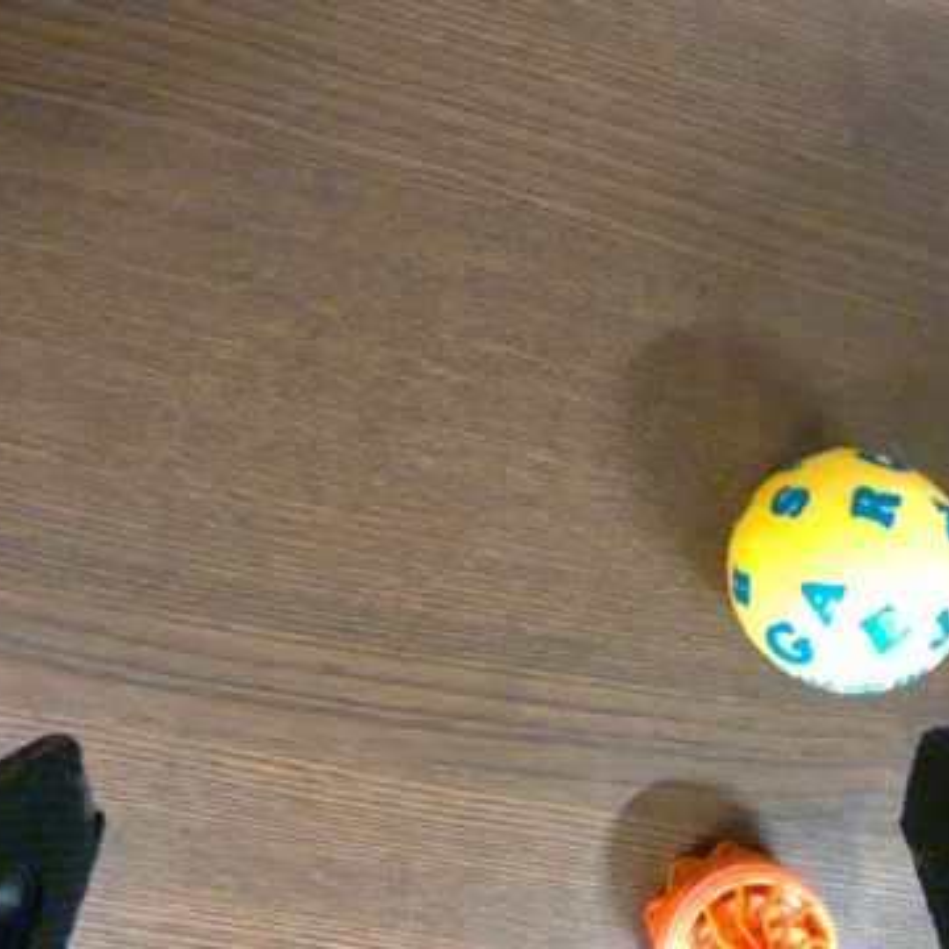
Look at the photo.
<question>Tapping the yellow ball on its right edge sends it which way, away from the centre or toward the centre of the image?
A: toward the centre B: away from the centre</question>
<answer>A: toward the centre</answer>
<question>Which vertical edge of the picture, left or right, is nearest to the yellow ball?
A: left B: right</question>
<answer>B: right</answer>
